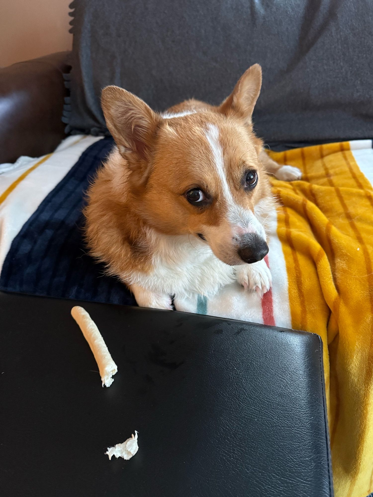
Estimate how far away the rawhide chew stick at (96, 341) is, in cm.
37.2
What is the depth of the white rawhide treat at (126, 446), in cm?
30.9
